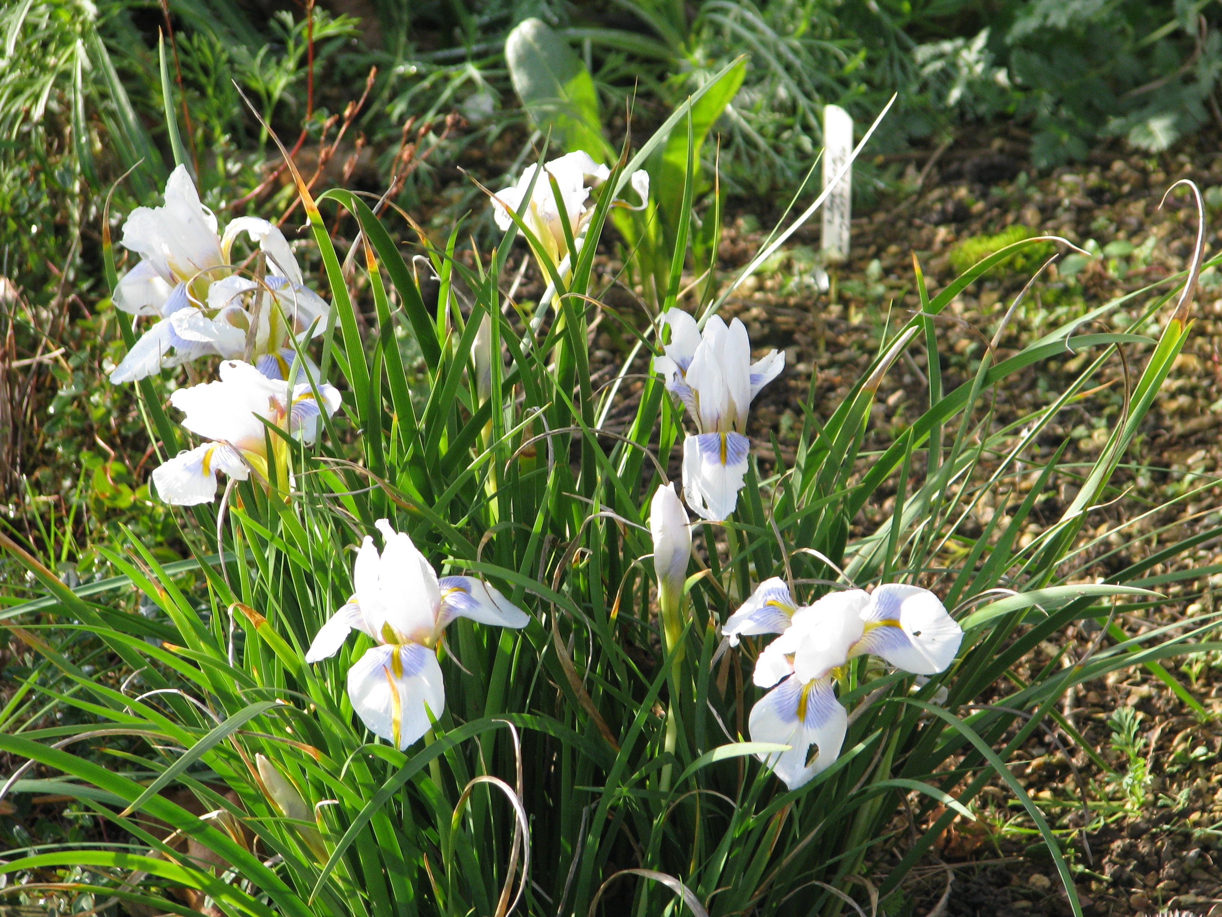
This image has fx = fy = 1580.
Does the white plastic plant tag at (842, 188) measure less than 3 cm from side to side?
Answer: yes
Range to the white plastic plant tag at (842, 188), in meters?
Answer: 0.985 m
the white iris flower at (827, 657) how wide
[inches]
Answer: 2.7 in
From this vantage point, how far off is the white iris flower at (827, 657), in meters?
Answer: 0.481 m
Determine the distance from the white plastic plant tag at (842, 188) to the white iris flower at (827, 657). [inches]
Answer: 22.0 in
